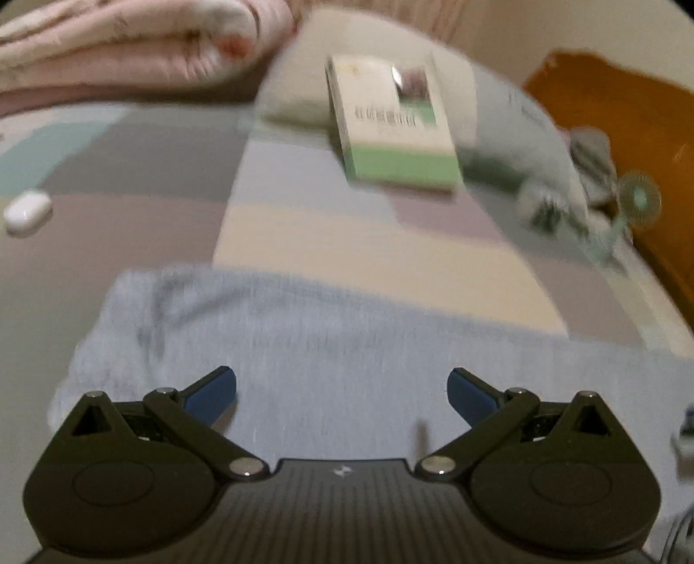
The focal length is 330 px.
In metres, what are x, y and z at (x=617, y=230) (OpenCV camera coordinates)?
(0.525, -0.106, 0.465)

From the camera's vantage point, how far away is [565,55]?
102.1 cm

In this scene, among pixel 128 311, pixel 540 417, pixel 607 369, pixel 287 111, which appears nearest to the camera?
pixel 540 417

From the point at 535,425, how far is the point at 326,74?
1.704ft

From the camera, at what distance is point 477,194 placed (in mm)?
495

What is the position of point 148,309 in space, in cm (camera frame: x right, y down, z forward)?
(-11.8, 1.5, 16.8)

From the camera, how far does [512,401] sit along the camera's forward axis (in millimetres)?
83

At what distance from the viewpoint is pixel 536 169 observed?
19.89 inches

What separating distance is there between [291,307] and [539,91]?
5.338ft

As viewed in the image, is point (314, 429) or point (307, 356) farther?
point (307, 356)

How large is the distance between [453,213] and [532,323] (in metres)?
0.186

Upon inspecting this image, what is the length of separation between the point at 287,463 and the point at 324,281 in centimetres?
18.9

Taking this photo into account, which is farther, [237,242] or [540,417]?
[237,242]

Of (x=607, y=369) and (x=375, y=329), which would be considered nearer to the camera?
(x=375, y=329)

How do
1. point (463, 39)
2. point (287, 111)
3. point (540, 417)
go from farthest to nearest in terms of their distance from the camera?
1. point (463, 39)
2. point (287, 111)
3. point (540, 417)

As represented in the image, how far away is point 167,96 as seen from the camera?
48.6 centimetres

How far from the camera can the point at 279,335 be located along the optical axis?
197 mm

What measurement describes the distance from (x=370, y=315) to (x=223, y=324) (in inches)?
4.04

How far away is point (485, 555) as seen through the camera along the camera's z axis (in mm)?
33

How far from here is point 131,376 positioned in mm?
139

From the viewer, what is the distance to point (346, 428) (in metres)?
0.164

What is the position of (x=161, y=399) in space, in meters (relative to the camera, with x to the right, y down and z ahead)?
(-0.055, 0.035, 0.082)

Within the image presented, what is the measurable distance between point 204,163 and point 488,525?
0.388 meters
